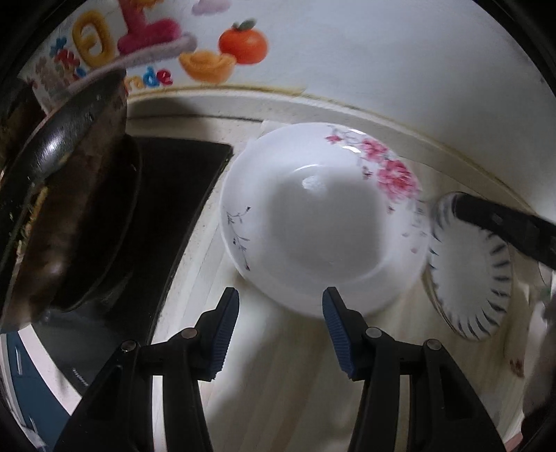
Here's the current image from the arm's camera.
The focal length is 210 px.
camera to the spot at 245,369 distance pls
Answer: About 17.7 centimeters from the camera.
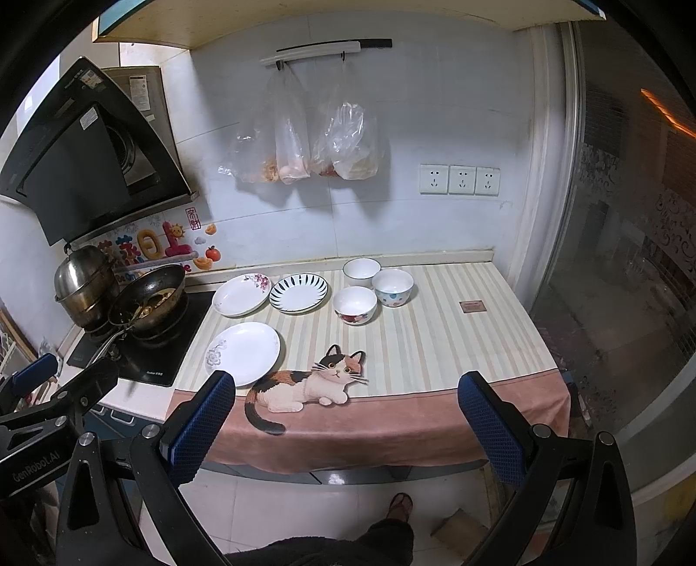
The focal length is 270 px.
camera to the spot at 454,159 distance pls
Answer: About 65.3 centimeters from the camera.
